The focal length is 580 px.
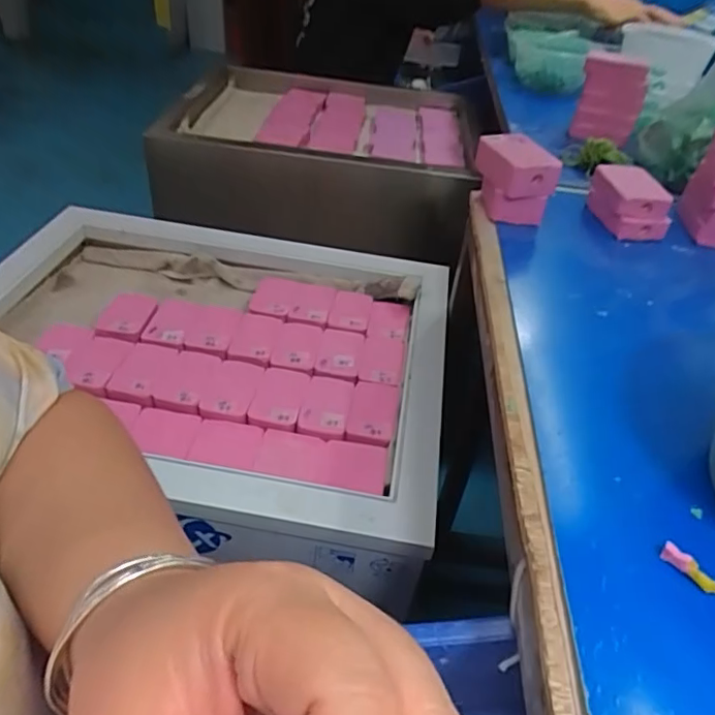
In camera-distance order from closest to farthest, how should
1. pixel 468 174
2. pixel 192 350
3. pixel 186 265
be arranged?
pixel 192 350
pixel 186 265
pixel 468 174

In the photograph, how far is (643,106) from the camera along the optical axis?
0.69 m

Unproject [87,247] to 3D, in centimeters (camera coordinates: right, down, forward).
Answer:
(-34.3, -14.0, 73.4)

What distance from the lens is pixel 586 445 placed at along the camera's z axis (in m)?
0.31

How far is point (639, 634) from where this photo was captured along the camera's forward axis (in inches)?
9.30

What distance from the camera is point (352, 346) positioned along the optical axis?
0.63m

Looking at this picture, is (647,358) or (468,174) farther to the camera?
(468,174)

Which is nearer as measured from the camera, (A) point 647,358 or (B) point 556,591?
(B) point 556,591

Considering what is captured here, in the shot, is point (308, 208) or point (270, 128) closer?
point (308, 208)

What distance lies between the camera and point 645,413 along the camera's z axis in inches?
13.37

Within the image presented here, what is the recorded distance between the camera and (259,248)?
0.73 metres

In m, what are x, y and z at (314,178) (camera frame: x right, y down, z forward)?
(-0.062, -0.261, 0.840)

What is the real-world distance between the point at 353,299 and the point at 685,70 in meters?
0.54

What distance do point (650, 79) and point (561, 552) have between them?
2.030 ft

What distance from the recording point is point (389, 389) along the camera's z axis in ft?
1.90

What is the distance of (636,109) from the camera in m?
0.69

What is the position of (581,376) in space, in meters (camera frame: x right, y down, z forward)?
(0.138, 0.012, 0.357)

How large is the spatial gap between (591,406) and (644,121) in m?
0.52

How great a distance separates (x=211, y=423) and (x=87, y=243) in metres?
0.35

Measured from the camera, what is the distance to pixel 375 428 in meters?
0.54

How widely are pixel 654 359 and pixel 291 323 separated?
0.38 meters

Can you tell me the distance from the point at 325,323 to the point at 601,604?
1.488ft

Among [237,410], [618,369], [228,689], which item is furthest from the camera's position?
[237,410]
